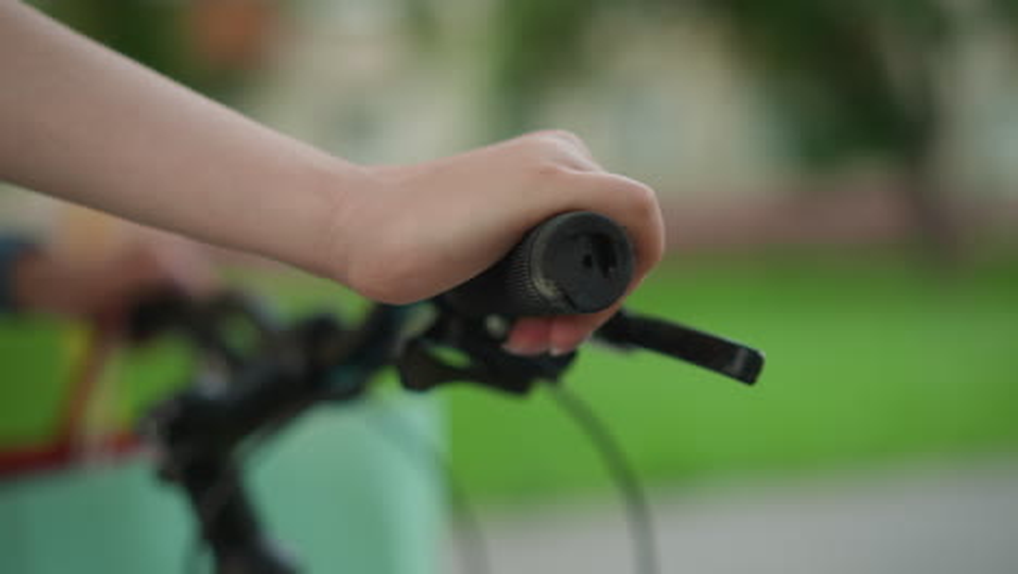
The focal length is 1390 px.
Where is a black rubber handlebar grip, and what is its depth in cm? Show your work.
Location: (553, 270)
Opposite edges: (451, 305), (631, 244)
Size in pixels = sqrt((631 - 451)^2 + (305 - 244)^2) = 190 px
Actual size ≈ 5.8 cm
Depth = focal length * actual size / size in pixels = 1390 * 5.8 / 190 = 42.4 cm
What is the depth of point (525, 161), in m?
0.435
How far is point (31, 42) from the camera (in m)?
0.443
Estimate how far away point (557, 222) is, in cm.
42.0
